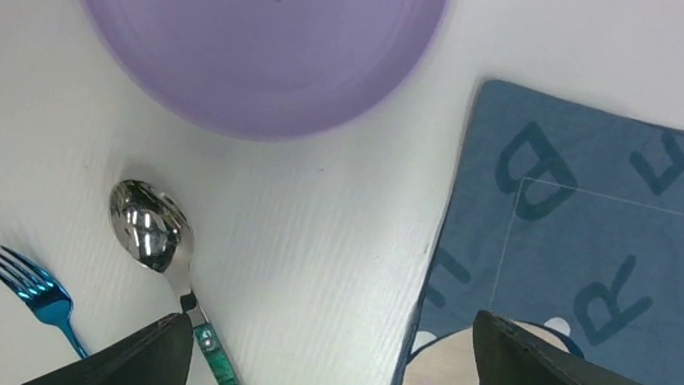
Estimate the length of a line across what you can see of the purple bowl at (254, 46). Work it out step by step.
Physical span ≈ 17.4 cm
Edge pixels: (111, 48), (425, 48)
Span in pixels = 425 − 111 = 314 px
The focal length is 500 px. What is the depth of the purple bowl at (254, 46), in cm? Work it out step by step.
Distance = focal length × physical span ÷ span in pixels = 500 × 17.4 ÷ 314 = 27.7 cm
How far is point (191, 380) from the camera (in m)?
0.324
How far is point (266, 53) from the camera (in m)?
0.284
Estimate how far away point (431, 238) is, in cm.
32.3
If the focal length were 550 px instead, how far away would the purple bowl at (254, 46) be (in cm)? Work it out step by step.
Distance = focal length × physical span ÷ span in pixels = 550 × 17.4 ÷ 314 = 30.5 cm
